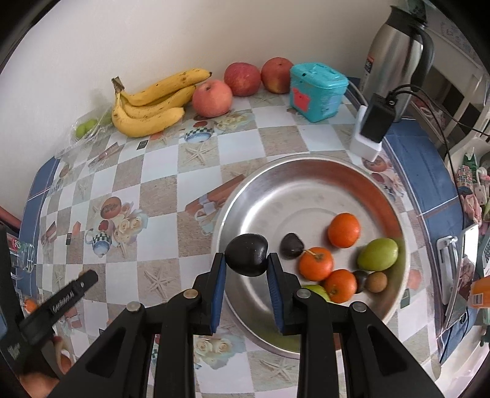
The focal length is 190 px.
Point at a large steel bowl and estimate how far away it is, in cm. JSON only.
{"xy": [296, 194], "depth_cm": 23.5}
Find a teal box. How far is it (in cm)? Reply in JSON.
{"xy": [318, 87], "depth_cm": 21.7}
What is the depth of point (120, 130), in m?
0.299
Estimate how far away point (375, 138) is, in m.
0.221
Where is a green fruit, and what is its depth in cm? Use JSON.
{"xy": [380, 254], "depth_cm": 16.4}
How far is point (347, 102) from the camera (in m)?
0.310
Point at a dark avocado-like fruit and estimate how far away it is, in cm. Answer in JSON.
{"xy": [245, 254], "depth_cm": 11.2}
